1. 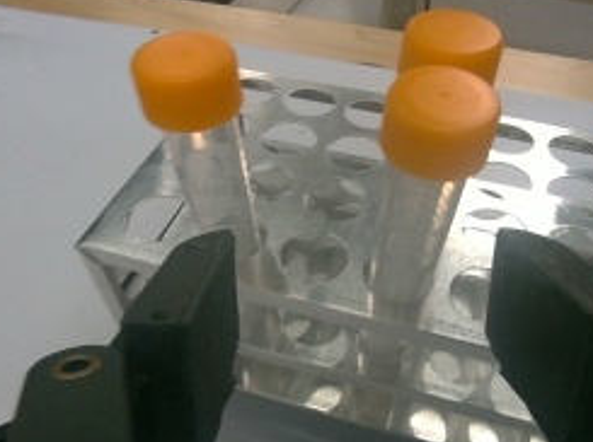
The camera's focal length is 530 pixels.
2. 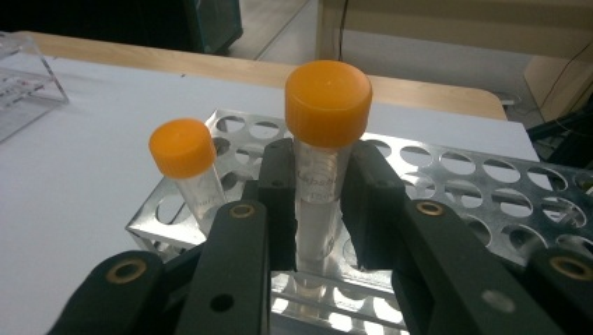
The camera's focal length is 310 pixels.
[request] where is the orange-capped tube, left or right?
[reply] left
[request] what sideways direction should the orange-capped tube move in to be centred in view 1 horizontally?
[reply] left
